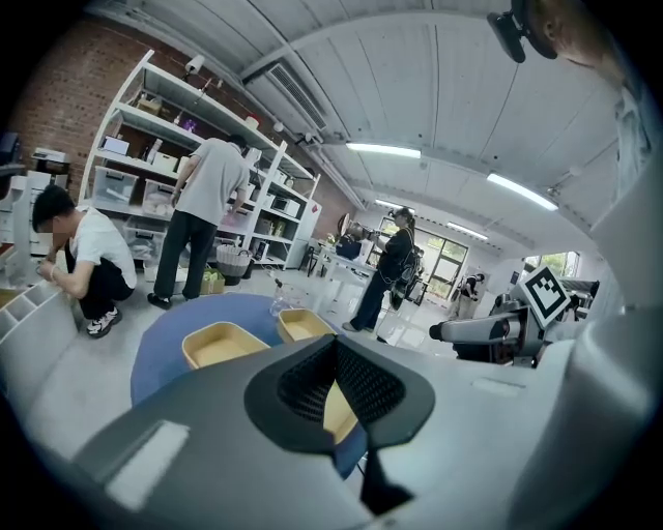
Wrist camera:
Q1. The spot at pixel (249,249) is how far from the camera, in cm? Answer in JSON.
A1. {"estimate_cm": 241.8}

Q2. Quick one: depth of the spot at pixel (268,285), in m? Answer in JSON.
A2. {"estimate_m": 2.074}

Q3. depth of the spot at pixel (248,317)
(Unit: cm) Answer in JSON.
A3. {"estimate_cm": 36.2}

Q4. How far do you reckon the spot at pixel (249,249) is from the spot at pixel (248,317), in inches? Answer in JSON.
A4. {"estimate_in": 94.6}

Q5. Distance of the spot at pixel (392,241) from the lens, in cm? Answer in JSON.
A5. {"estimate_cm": 150.1}

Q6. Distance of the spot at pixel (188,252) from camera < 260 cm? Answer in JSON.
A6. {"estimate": true}

